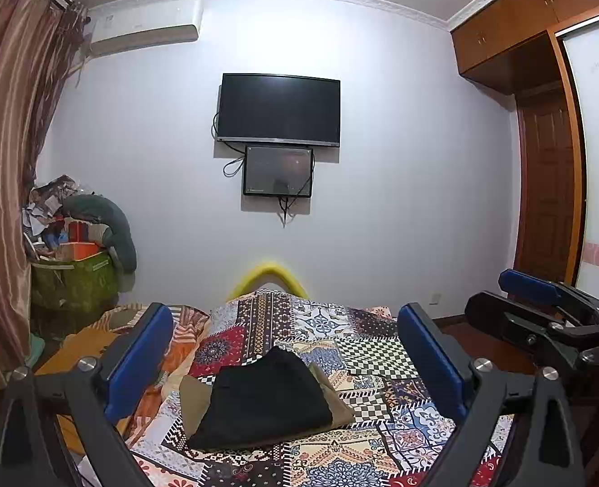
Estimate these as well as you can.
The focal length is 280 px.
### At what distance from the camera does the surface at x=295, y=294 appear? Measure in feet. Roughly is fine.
Approx. 6 feet.

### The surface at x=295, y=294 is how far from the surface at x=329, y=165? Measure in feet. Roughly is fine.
Approx. 3 feet.

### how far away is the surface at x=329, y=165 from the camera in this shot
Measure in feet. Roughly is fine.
Approx. 5 feet.

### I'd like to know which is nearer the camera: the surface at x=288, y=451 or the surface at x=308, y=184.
The surface at x=288, y=451.

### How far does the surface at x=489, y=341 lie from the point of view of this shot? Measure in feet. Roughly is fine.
Approx. 5 feet.

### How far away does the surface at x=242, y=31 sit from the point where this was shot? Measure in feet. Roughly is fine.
Approx. 5 feet.

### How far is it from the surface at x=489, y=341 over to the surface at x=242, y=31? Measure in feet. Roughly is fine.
Approx. 9 feet.

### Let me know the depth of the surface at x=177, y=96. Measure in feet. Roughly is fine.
Approx. 5 feet.

